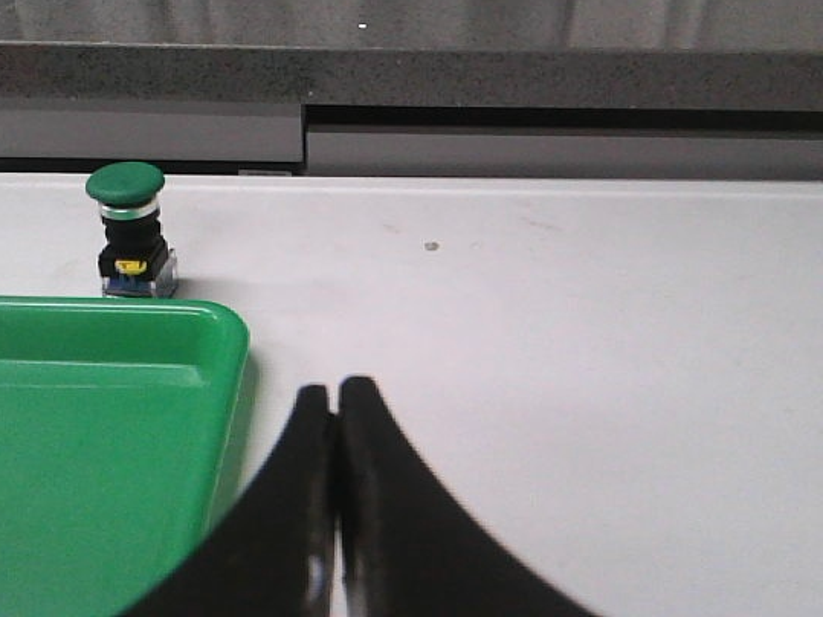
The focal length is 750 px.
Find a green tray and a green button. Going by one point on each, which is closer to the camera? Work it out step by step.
Green tray: pixel (37, 440), depth ~ 32.9 cm
Green button: pixel (125, 182), depth ~ 37.5 cm
Compare the depths: 32.9 < 37.5
Answer: green tray
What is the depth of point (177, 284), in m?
0.432
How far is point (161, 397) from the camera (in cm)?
35.3
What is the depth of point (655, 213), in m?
0.503
